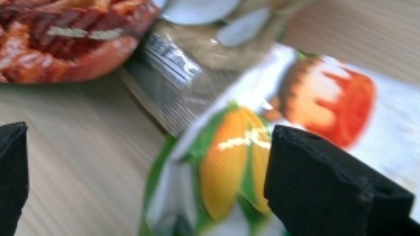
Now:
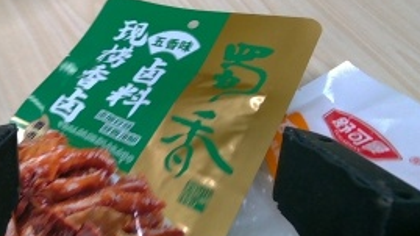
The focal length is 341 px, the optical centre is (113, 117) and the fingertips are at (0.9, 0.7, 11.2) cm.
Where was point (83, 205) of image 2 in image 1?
[62, 2]
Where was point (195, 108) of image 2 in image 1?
out of view
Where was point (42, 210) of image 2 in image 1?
[26, 11]
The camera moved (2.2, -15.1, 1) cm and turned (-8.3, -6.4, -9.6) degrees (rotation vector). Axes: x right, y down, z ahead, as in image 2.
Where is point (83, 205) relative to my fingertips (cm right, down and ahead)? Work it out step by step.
In image 1: (62, 2)
Lens distortion: small
With the camera's turn undone = (62, 2) rotated by (8.3, 6.4, 9.6) degrees = (124, -59)
Parallax in y = -59 - 205 = -264 px
Pixels from centre = -59 - 117 = -176 px
Depth = (focal length · move down - pixels from centre · move ahead) / parallax = (341 · (-15.1) - (-176) · 1) / (-264) = (-5149.1 - (-176)) / (-264) = -4973.1 / (-264) = 18.8 cm
Right of the camera = (x - centre x) · depth / focal length = (83 - 113) · 18.8 / 341 = -1.7 cm
Down from the camera = (y - centre y) · depth / focal length = (205 - 117) · 18.8 / 341 = 4.9 cm
From the fingertips = (right, down, depth) - fingertips = (-1.7, 4.9, 18.8) - (0.9, 0.7, 11.2) = (-2.6, 4.2, 7.6) cm
Would closing now pinch that exact spot? no
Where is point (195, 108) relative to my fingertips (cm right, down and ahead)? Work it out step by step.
In image 1: out of view, so can't triangulate
Estimated depth ≈ 19.8 cm
Right of the camera = (x - centre x) · depth / focal length = (195 - 113) · 19.8 / 341 = 4.8 cm
Down from the camera = (y - centre y) · depth / focal length = (108 - 117) · 19.8 / 341 = -0.5 cm
From the fingertips = (right, down, depth) - fingertips = (4.8, -0.5, 19.8) - (0.9, 0.7, 11.2) = (3.9, -1.2, 8.6) cm
Would closing now pinch that exact spot? no
